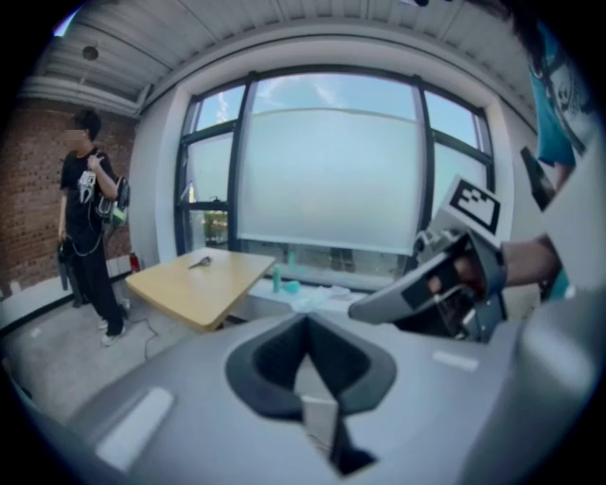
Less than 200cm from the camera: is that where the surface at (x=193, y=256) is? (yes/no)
Yes.
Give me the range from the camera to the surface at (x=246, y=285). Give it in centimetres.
Approx. 55.6cm.
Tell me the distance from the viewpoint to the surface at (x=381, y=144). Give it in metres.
Approx. 1.012m.
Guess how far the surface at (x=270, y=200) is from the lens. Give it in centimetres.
Approx. 128.2cm.
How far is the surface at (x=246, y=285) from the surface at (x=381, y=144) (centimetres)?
Approx. 144.0cm.
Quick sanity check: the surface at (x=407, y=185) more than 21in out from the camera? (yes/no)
Yes.
